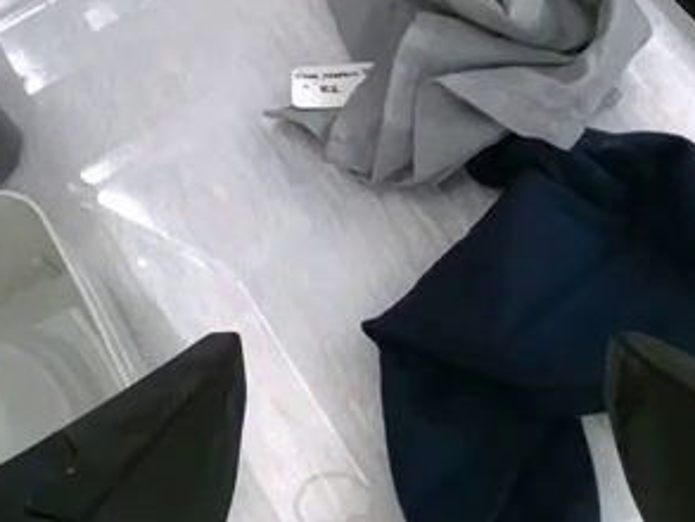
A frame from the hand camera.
From where the picture was taken, the spot at pixel (549,138) is about 33.8 centimeters away.
From the lens, the spot at pixel (290,110) is about 38.9 centimeters away.
From where the picture was taken, the spot at pixel (295,245) is about 38.6 centimeters away.
